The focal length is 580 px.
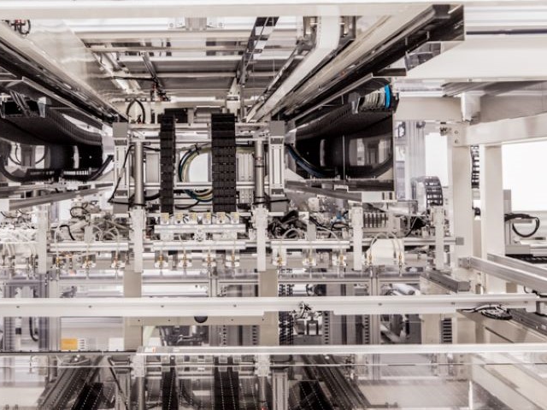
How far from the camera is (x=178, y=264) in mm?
2509

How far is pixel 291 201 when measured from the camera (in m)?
3.15

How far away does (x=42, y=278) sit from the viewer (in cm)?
358

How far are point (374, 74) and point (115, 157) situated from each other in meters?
1.39

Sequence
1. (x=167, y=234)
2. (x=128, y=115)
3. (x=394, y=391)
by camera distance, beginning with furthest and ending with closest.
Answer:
(x=128, y=115)
(x=167, y=234)
(x=394, y=391)

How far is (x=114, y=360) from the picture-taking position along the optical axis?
5.55ft

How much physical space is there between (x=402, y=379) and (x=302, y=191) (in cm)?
148

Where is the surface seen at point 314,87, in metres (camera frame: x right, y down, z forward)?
(0.14, -0.42, 2.09)

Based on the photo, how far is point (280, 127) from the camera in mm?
2552

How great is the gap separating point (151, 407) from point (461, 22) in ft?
3.77

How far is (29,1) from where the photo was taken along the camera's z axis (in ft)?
3.88

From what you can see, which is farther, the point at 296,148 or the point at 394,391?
the point at 296,148

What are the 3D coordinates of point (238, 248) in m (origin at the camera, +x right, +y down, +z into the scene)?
(-0.16, 0.19, 2.51)

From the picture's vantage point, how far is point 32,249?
8.05 ft

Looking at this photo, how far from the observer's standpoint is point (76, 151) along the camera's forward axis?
92.8 inches

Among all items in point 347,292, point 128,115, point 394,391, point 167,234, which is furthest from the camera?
point 347,292

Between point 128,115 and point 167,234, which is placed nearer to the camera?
point 167,234

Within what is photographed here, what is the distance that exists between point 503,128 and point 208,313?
2.11 meters

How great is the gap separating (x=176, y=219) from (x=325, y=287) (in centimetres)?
244

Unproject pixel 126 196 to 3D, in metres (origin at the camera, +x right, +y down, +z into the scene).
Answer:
(-0.71, -0.04, 2.68)

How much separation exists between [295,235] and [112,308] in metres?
0.99

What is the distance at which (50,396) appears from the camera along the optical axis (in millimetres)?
1362
